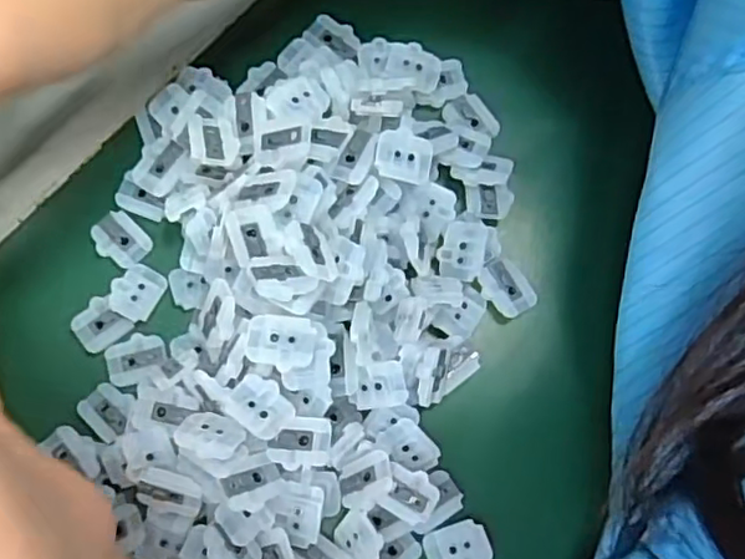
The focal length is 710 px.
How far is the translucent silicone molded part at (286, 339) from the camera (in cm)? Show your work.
Edge pixels: (246, 342), (318, 342)
True size ≈ 2.2 cm
Apparent size = 318 - 246 = 72 px
Depth = focal length × true size / apparent size = 710 × 2.2 / 72 = 21.7 cm
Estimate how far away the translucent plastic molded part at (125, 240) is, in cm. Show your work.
Edge pixels: (99, 220), (140, 261)
True size ≈ 2.2 cm
Apparent size = √((140 - 99)² + (261 - 220)²) = 58 px
Depth = focal length × true size / apparent size = 710 × 2.2 / 58 = 26.9 cm
